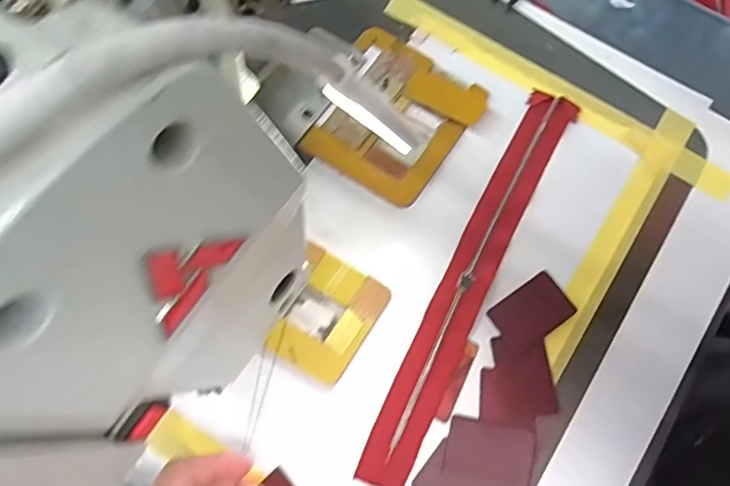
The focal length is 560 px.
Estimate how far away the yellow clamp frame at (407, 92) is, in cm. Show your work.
Opposite edges: (431, 59), (358, 184)
True span ≈ 10.6 cm
Span in the image = √((431 − 358)² + (184 − 59)²) = 145 px
Depth = focal length × true span ÷ span in the image = 560 × 10.6 ÷ 145 = 40.9 cm
